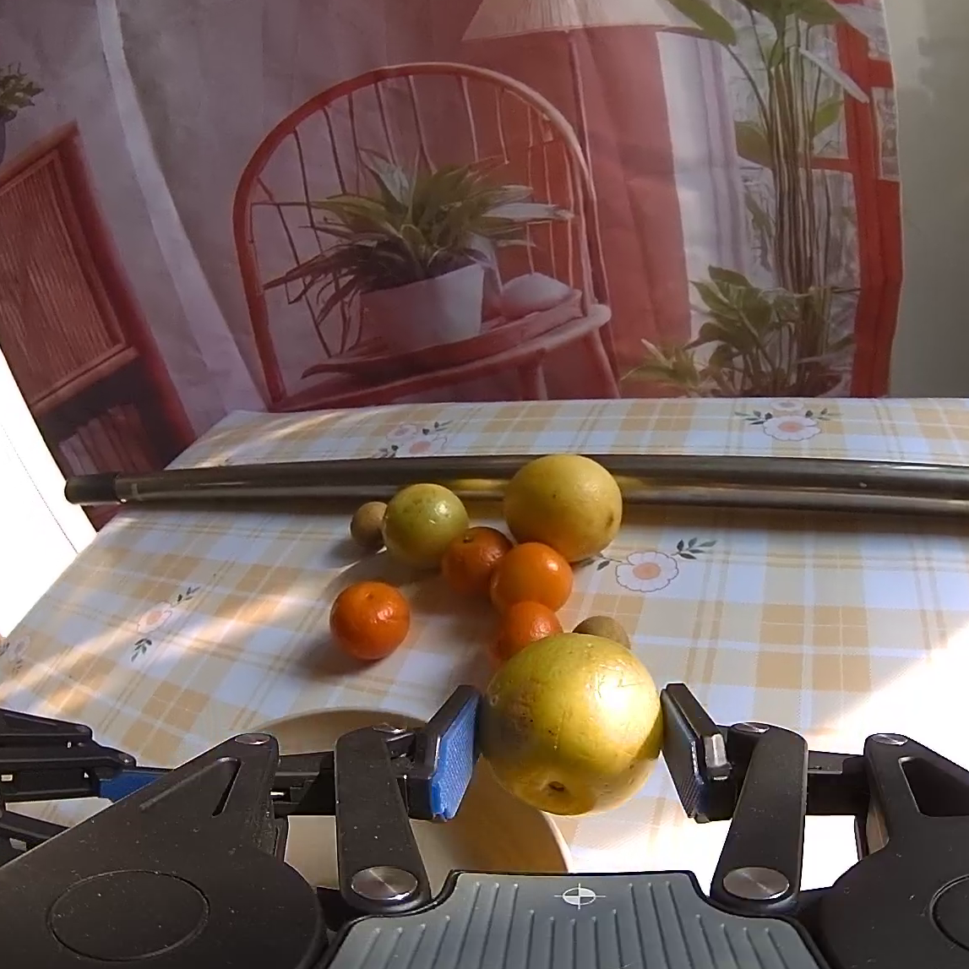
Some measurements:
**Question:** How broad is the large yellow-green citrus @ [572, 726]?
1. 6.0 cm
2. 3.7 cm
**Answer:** 2.

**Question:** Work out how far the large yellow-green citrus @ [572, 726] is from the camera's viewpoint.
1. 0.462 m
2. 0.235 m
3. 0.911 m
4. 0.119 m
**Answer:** 4.

